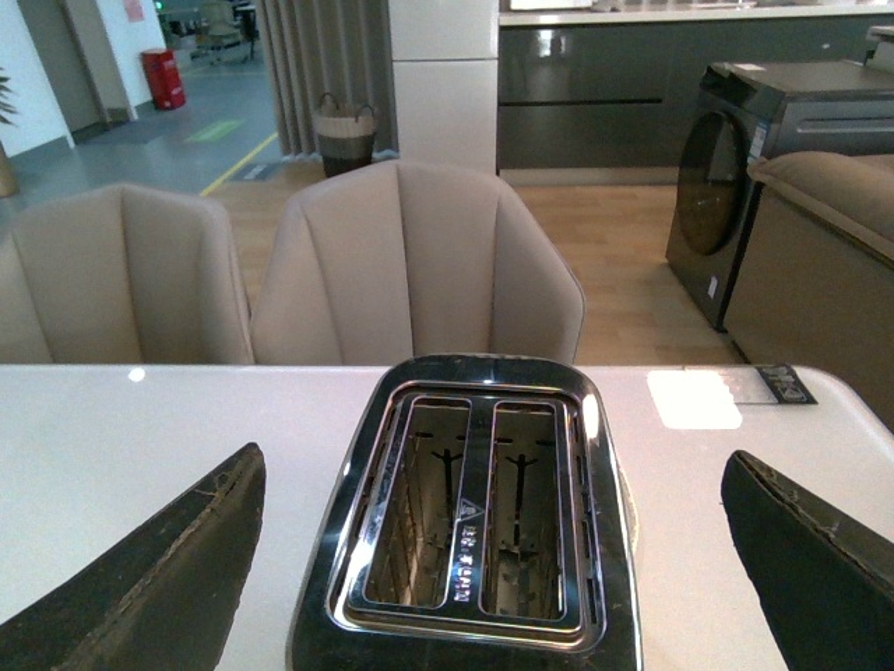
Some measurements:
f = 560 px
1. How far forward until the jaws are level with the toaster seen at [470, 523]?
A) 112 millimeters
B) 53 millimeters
A
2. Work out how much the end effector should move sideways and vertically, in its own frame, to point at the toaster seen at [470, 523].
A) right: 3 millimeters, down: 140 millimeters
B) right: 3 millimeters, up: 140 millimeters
A
